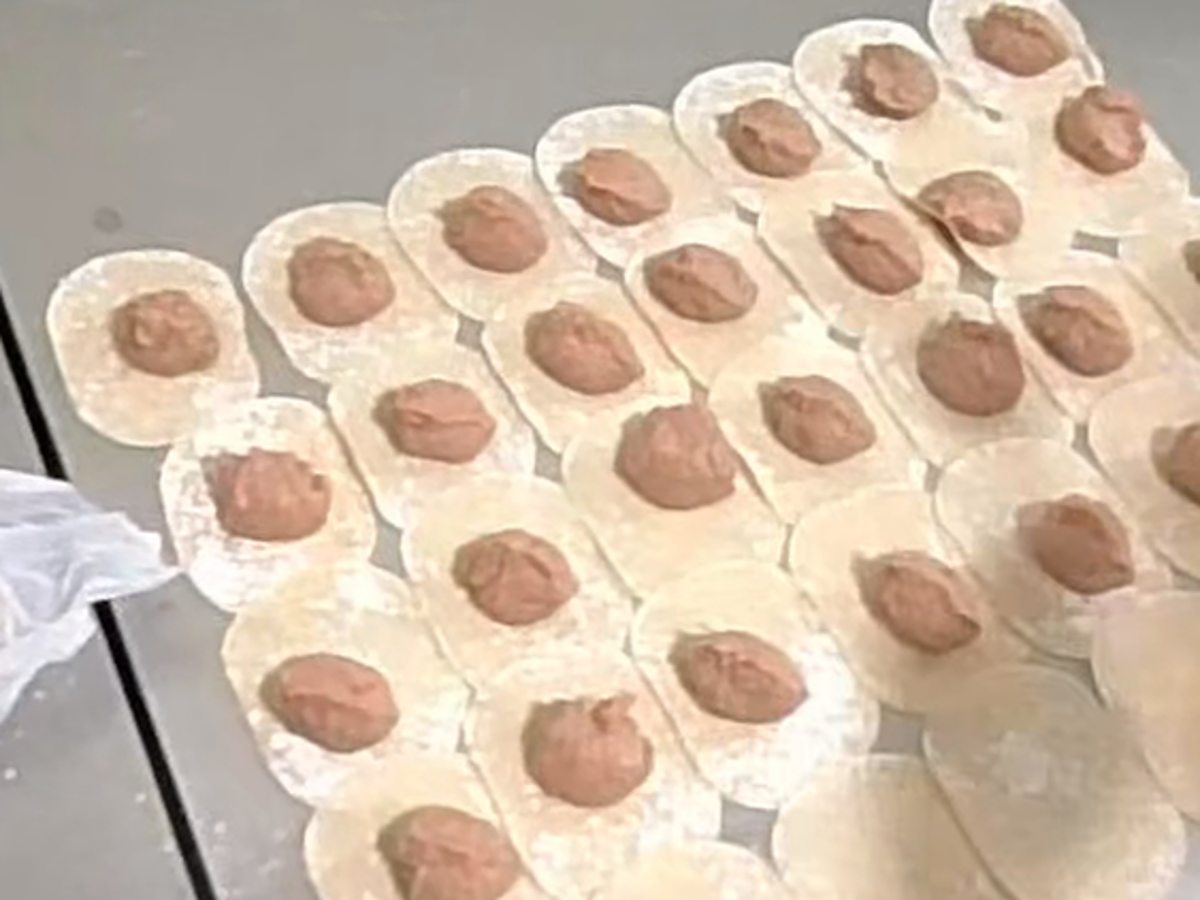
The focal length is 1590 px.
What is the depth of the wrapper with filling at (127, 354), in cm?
62.3
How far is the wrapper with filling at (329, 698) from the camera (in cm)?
55.4
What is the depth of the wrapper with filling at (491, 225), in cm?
67.5
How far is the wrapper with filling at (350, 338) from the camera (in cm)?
65.1
